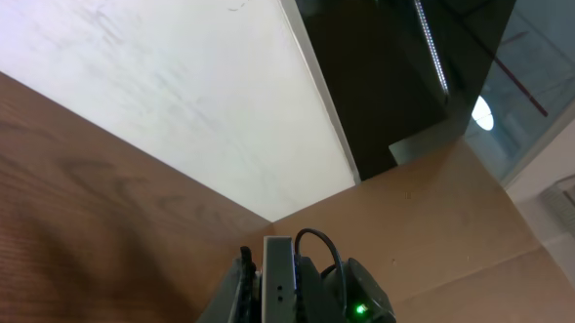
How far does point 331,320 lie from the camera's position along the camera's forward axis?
0.200 ft

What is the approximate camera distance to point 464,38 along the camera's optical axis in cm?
72.6

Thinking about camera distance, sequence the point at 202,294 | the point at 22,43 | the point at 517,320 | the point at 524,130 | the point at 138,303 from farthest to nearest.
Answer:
1. the point at 524,130
2. the point at 517,320
3. the point at 202,294
4. the point at 138,303
5. the point at 22,43

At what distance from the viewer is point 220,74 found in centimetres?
53.2

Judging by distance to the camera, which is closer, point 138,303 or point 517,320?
point 138,303

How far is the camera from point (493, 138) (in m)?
3.053

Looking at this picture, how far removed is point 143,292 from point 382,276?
0.795 m

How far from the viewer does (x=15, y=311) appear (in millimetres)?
297

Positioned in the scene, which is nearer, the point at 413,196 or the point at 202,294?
the point at 202,294

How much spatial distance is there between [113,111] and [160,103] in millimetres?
75

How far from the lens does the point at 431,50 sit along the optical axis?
0.721 m

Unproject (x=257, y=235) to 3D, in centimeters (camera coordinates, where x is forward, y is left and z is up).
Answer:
(105.3, 10.1, -24.6)

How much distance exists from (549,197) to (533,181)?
83.2 cm

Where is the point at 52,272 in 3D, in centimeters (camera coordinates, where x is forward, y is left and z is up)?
(34.7, 26.4, -12.5)

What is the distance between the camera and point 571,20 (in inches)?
57.02

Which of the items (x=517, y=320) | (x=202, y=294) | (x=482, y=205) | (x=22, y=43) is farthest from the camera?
(x=482, y=205)

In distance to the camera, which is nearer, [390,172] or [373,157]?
[373,157]

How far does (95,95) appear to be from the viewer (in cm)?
48.0

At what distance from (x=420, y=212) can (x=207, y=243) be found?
71.9 cm

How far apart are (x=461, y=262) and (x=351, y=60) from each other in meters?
0.728

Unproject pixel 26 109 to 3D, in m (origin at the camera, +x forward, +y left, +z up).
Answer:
(0.409, 0.346, 0.069)

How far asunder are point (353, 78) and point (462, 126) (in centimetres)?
62.0

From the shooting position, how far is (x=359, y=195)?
45.57 inches
